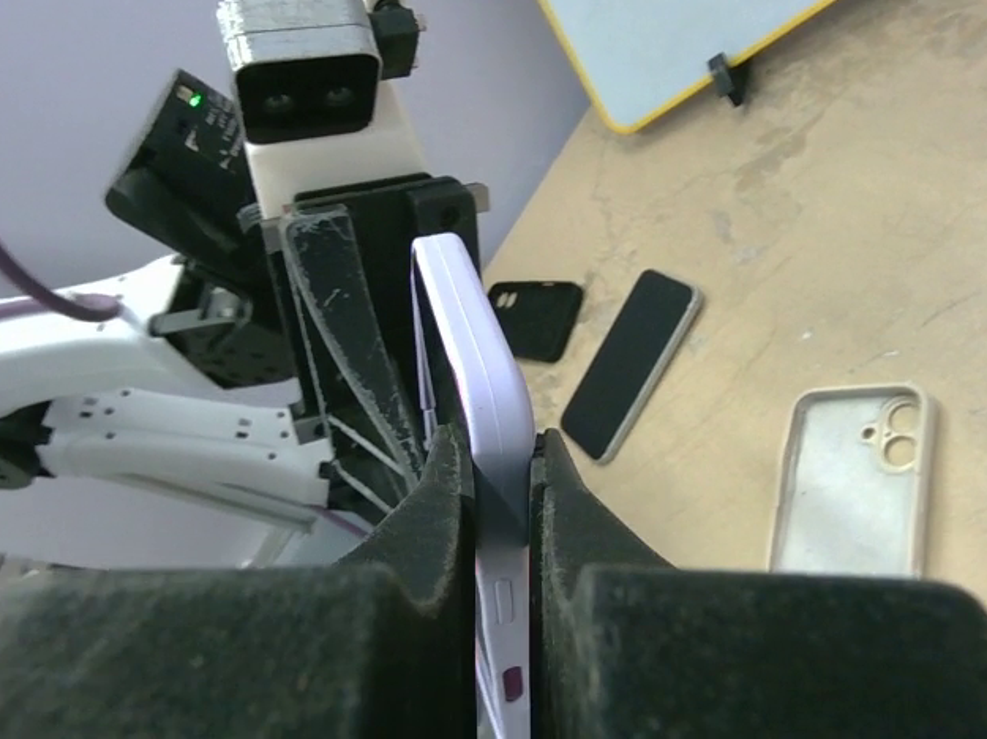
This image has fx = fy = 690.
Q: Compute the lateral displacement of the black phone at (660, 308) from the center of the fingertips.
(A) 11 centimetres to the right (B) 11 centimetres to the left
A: (A)
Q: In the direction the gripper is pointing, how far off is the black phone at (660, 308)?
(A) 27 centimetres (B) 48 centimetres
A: (A)
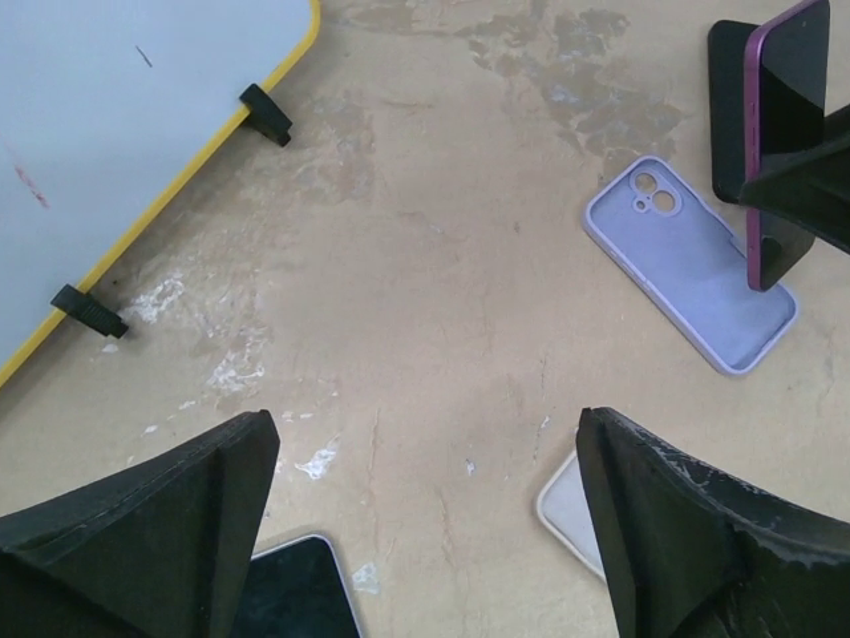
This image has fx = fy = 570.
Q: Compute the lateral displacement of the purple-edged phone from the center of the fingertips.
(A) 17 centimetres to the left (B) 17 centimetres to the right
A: (B)
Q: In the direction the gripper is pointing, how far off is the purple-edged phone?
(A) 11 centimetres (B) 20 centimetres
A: (B)
